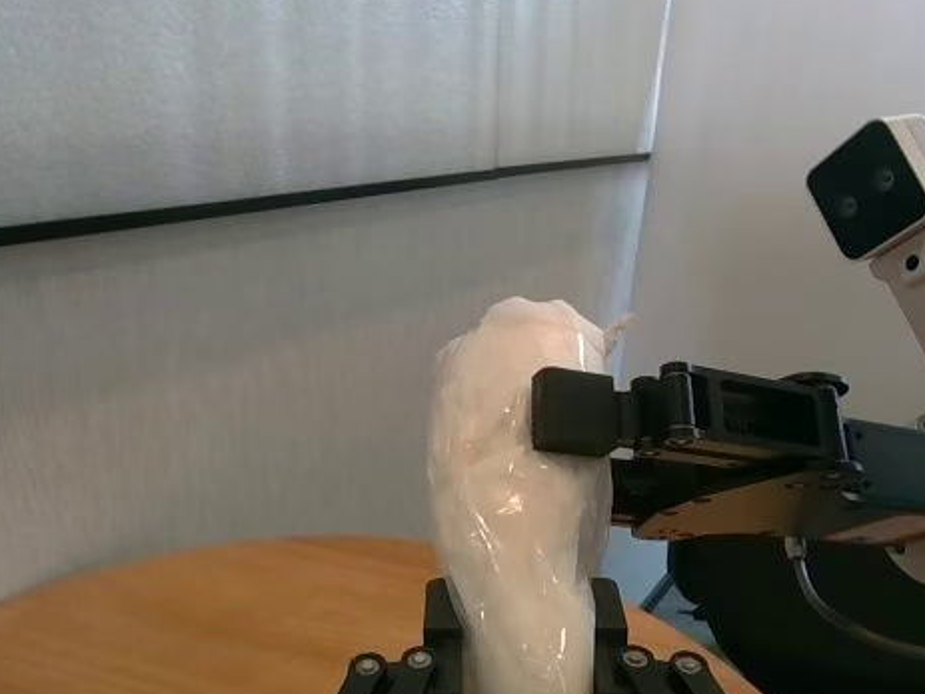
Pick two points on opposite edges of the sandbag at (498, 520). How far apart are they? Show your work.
Real size ~ 3.9 cm
Edge pixels: (434, 520), (606, 520)
Apparent size = 606 - 434 = 172 px
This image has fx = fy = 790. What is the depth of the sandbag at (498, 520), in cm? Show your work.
Distance from the camera = focal length * real size / apparent size = 790 * 3.9 / 172 = 17.9 cm
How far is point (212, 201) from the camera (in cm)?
58.1
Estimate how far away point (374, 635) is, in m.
0.497
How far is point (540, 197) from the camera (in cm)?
100.3
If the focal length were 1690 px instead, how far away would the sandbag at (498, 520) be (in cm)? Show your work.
Distance from the camera = focal length * real size / apparent size = 1690 * 3.9 / 172 = 38.3 cm
